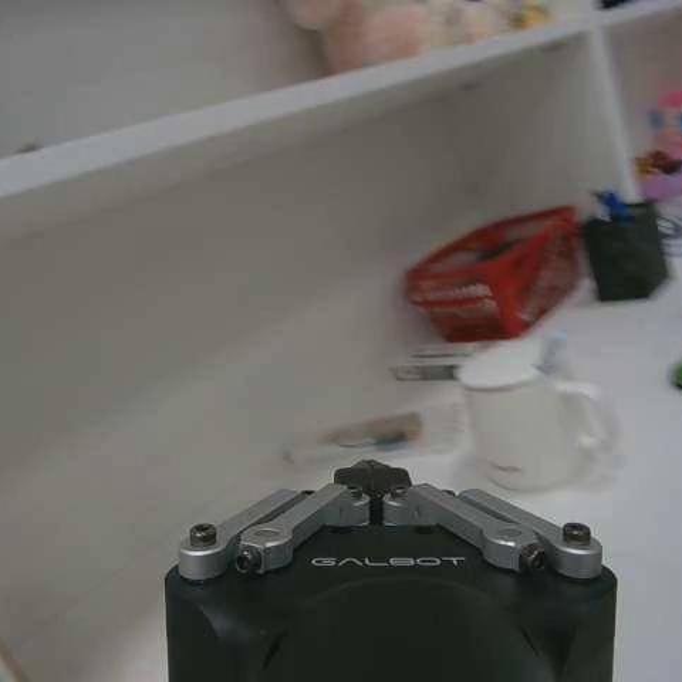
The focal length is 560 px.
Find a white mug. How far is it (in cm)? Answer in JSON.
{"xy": [522, 419], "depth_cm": 40.9}
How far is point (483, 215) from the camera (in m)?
0.923
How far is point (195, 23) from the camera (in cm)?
61.0
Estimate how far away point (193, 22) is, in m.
0.609
